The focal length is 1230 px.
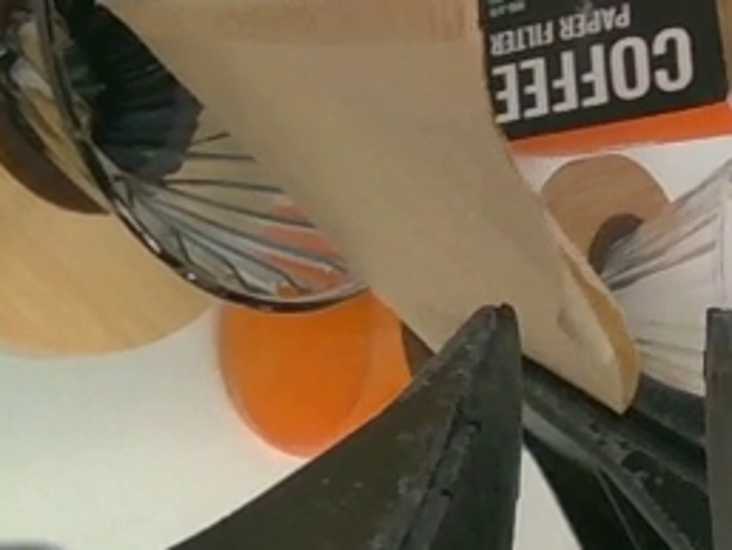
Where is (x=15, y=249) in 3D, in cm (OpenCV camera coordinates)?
(-6.7, -0.6, 26.1)

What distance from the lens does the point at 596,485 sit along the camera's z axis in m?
0.223

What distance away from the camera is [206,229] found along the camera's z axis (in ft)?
0.842

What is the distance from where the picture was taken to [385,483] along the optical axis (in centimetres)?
9.4

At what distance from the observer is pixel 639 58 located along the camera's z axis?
0.524 metres

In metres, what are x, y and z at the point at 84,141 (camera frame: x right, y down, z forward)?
(-0.043, -0.022, 0.206)

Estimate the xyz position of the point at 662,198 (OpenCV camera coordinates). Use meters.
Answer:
(0.101, -0.026, 0.408)

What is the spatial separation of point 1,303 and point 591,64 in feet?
1.135

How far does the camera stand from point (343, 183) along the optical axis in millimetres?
204

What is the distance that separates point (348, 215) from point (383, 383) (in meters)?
0.294

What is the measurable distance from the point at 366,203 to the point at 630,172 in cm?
21.2

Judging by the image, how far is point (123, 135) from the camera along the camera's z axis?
0.947 feet

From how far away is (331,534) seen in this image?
8.4 cm

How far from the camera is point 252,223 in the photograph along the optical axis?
266 millimetres

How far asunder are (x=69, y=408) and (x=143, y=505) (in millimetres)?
42

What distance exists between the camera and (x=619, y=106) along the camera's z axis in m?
0.533
